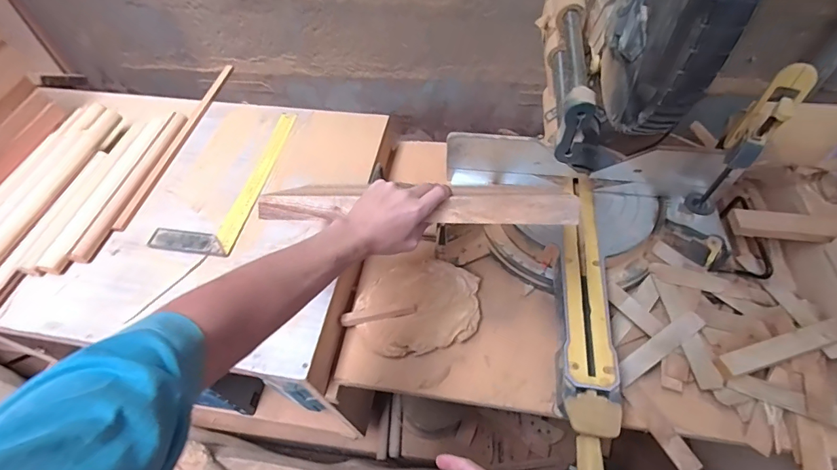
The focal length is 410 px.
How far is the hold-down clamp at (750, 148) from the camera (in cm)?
63.8
